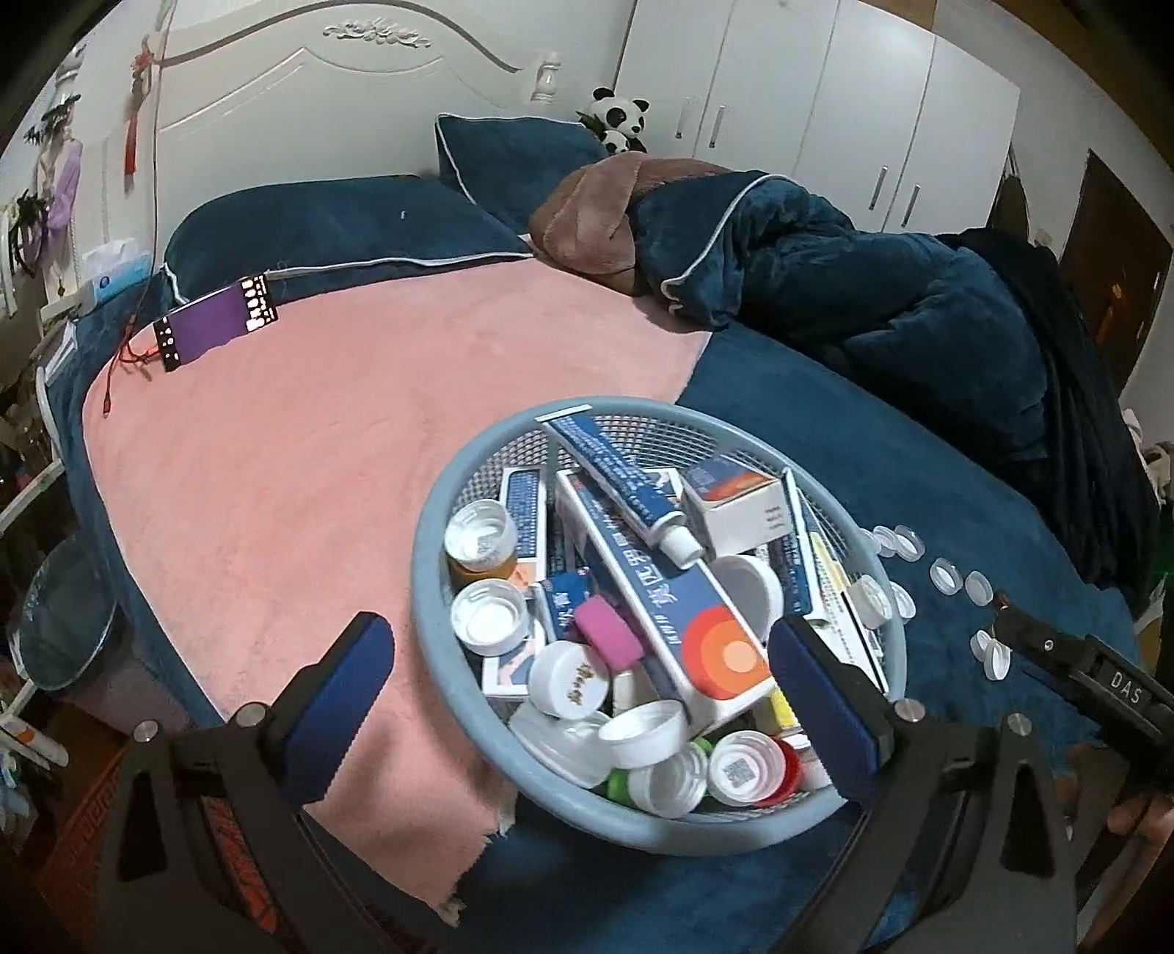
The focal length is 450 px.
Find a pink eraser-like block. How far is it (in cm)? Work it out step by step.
Pixel: (608, 643)
Endpoints: (582, 603), (634, 666)
Span in the image = sqrt((634 - 582)^2 + (666 - 603)^2) = 82 px
Physical span: about 2.9 cm
Distance = focal length * physical span / span in the image = 450 * 2.9 / 82 = 15.9 cm
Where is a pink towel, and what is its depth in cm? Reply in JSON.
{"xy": [330, 456], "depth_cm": 30.4}
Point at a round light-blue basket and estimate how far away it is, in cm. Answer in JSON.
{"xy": [434, 557], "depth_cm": 17.0}
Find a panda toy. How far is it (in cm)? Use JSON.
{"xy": [621, 118], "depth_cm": 121.0}
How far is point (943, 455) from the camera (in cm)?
55.2
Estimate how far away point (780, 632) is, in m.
0.10
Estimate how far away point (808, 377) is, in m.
0.63
